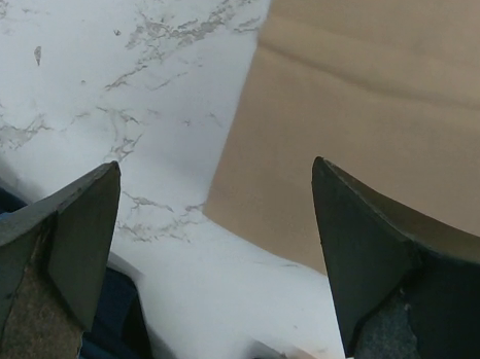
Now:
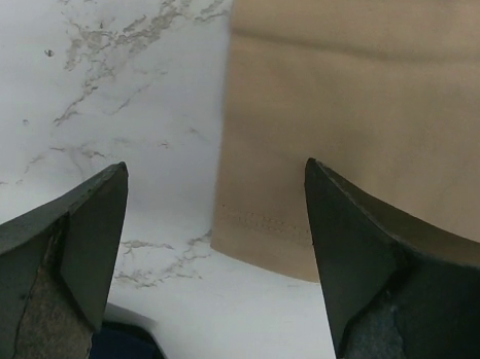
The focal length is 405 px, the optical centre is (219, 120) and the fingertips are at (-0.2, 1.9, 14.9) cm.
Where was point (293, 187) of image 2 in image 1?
[280, 176]
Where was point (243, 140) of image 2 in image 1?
[248, 129]
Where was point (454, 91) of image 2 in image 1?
[415, 121]
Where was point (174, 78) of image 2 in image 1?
[207, 71]
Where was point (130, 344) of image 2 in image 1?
[118, 284]
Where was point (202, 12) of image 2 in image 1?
[240, 25]
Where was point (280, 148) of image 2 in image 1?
[276, 141]
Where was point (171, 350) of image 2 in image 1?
[150, 303]
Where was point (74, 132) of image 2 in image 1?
[119, 98]
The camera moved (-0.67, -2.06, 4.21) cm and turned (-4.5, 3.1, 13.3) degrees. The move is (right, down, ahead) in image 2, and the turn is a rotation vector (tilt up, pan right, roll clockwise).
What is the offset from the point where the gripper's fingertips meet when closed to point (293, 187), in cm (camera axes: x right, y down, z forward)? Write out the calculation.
In image 1: (280, 176)
Lens distortion: small
With the camera's turn undone = (280, 176) rotated by (4.5, -3.1, -13.3) degrees = (265, 131)
Shift in y = 131 - 187 = -56 px
Pixels from centre = 131 - 120 = 11 px
Depth = (focal length * move down - pixels from centre * move ahead) / shift = (405 * (-2.06) - 11 * 4.21) / (-56) = (-834.3 - 46.31) / (-56) = -880.61 / (-56) = 15.7 cm
Right of the camera = (x - centre x) * depth / focal length = (293 - 219) * 15.7 / 405 = 2.9 cm
Down from the camera = (y - centre y) * depth / focal length = (187 - 120) * 15.7 / 405 = 2.6 cm
Offset = (right, down, depth) - fingertips = (2.9, 2.6, 15.7) - (-0.2, 1.9, 14.9) = (3.1, 0.7, 0.8) cm
Between the fingers? maybe
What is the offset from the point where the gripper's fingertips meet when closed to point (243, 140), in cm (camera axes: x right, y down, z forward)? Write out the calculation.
In image 1: (248, 129)
Lens distortion: small
With the camera's turn undone = (248, 129) rotated by (4.5, -3.1, -13.3) degrees = (224, 93)
Shift in y = 93 - 140 = -47 px
Pixels from centre = 93 - 120 = -27 px
Depth = (focal length * move down - pixels from centre * move ahead) / shift = (405 * (-2.06) - (-27) * 4.21) / (-47) = (-834.3 - (-113.67)) / (-47) = -720.63 / (-47) = 15.3 cm
Right of the camera = (x - centre x) * depth / focal length = (243 - 219) * 15.3 / 405 = 0.9 cm
Down from the camera = (y - centre y) * depth / focal length = (140 - 120) * 15.3 / 405 = 0.8 cm
Offset = (right, down, depth) - fingertips = (0.9, 0.8, 15.3) - (-0.2, 1.9, 14.9) = (1.1, -1.1, 0.4) cm
Between the fingers? maybe
